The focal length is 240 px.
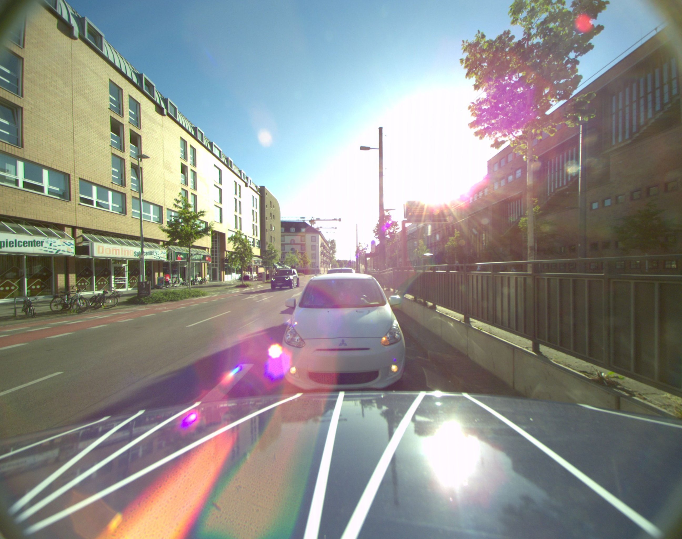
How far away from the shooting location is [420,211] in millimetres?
8492

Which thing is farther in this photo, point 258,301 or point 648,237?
point 648,237

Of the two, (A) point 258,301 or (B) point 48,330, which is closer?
(B) point 48,330

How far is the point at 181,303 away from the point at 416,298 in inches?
563

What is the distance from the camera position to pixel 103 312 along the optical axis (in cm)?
1155

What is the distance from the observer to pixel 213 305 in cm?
1297

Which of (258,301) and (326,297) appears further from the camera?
(258,301)

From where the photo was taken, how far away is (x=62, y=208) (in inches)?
586

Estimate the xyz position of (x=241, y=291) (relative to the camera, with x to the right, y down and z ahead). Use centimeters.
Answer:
(-933, 182, 2223)

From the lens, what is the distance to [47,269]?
1481 cm

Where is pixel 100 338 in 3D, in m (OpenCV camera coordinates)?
(-6.80, 1.85, 6.72)

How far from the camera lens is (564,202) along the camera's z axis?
33.1 meters

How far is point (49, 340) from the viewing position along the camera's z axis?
21.8ft

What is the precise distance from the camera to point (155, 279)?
23.0 meters

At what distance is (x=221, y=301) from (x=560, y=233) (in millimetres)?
38267

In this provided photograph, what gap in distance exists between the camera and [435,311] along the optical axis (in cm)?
508

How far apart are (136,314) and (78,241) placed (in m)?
10.4

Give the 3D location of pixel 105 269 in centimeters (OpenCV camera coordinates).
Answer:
(-1828, -22, 1850)

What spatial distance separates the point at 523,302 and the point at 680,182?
30773 mm

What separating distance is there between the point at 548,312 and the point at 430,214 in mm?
6810

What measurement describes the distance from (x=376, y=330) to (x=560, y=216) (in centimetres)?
3843

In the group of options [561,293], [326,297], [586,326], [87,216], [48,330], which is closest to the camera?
[586,326]

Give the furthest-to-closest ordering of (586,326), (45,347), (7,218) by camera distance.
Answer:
1. (7,218)
2. (45,347)
3. (586,326)
